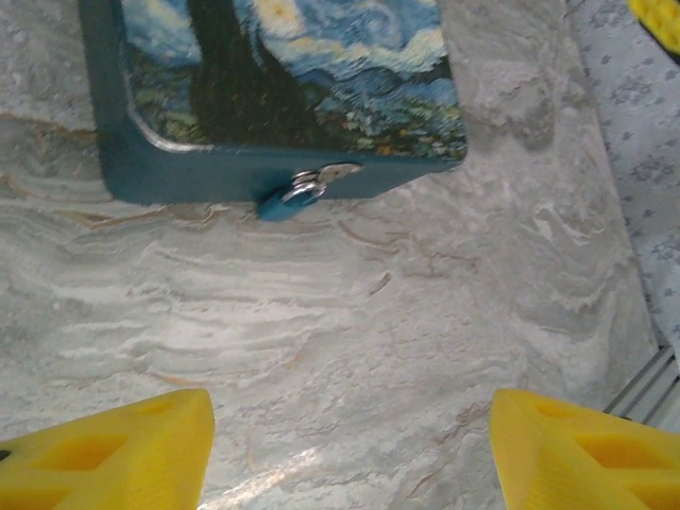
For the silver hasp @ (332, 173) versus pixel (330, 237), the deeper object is pixel (330, 237).
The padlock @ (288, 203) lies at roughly twenty-one centimetres from the camera.
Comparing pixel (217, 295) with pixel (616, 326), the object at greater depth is pixel (616, 326).
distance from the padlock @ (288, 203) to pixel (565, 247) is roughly thirty-six centimetres
